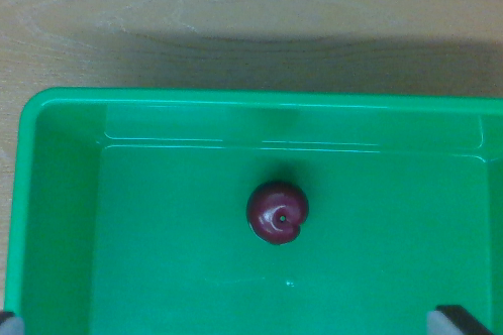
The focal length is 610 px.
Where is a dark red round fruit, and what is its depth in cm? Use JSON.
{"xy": [278, 204], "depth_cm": 49.7}
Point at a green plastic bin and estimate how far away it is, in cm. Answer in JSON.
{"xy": [134, 241], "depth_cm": 53.9}
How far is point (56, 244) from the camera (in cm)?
46.0
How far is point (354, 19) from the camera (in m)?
0.571
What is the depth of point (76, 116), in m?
0.460
